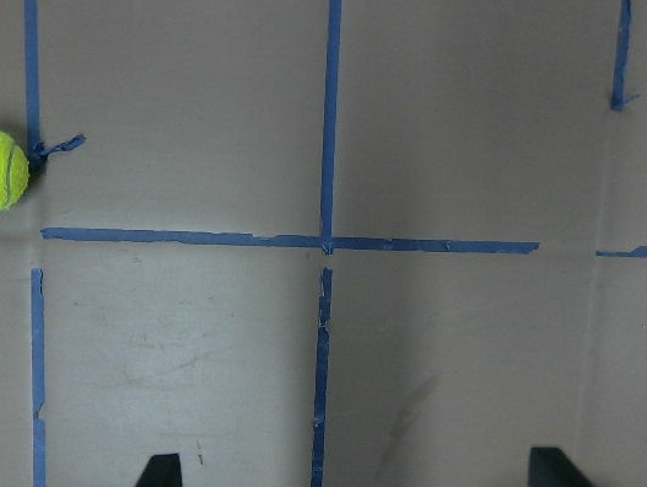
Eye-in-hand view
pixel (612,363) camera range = 51.5cm
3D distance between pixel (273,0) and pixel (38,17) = 18.5cm
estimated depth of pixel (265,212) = 47.5cm
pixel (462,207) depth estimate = 48.9cm
